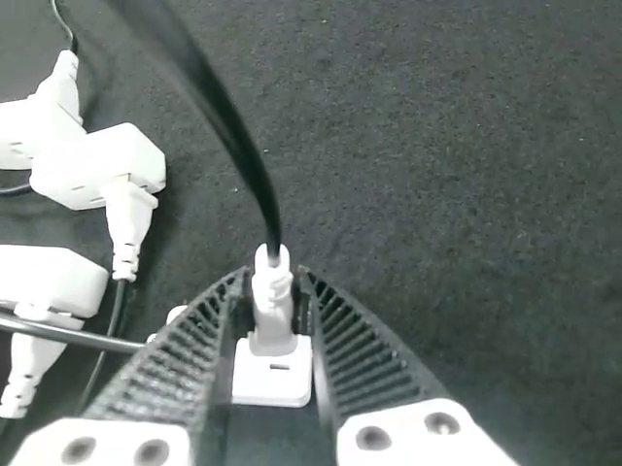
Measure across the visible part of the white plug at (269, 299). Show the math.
Real span ≈ 1.1 cm
Opposite edges: (253, 299), (292, 299)
Span in the image = 292 - 253 = 39 px
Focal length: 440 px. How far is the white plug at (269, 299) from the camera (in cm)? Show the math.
Distance = focal length · real span / span in the image = 440 · 1.1 / 39 = 12.4 cm
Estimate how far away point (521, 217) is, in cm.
16.5
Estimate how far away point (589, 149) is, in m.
0.17
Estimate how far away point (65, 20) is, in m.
0.28
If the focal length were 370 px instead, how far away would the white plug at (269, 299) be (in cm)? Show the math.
Distance = focal length · real span / span in the image = 370 · 1.1 / 39 = 10.4 cm
